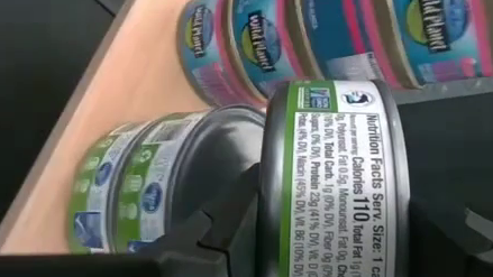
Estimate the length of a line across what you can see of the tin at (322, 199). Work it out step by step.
Actual size: about 3.3 cm
Endpoints: (261, 199), (409, 199)
Apparent size = 409 - 261 = 148 px
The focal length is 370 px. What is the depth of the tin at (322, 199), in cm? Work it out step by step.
Depth = focal length * actual size / apparent size = 370 * 3.3 / 148 = 8.2 cm
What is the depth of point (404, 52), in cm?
15.4
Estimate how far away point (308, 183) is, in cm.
8.4
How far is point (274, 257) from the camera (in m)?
0.082
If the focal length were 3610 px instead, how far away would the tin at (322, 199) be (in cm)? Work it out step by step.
Depth = focal length * actual size / apparent size = 3610 * 3.3 / 148 = 80.5 cm
